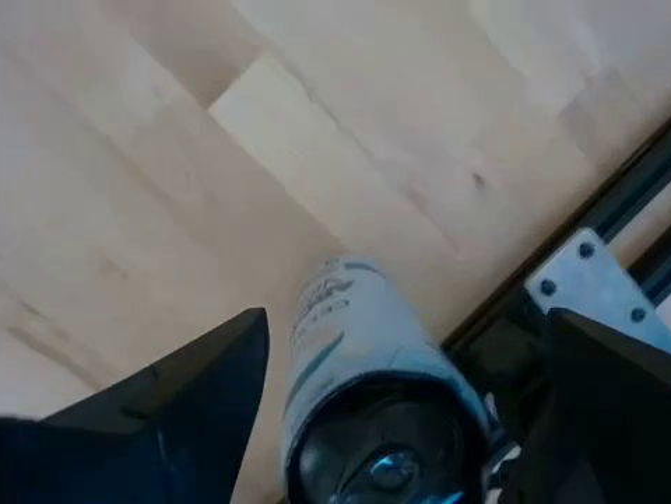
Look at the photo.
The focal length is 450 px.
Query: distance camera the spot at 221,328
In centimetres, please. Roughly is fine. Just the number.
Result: 9
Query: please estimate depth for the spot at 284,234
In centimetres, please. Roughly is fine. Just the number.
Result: 26
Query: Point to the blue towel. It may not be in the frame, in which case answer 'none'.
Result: none
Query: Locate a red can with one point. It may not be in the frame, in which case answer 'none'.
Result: none
